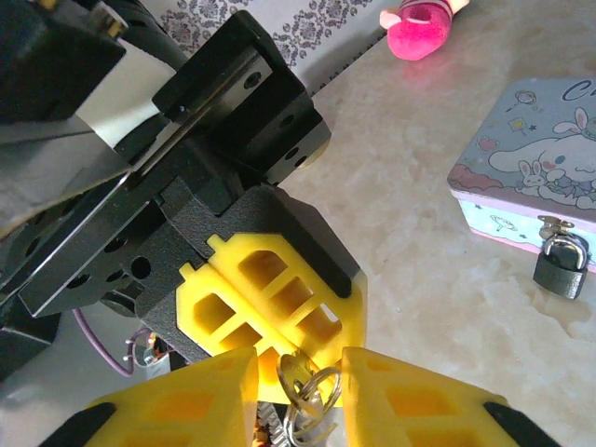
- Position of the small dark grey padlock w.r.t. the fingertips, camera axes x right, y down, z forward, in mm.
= (195, -5, 176)
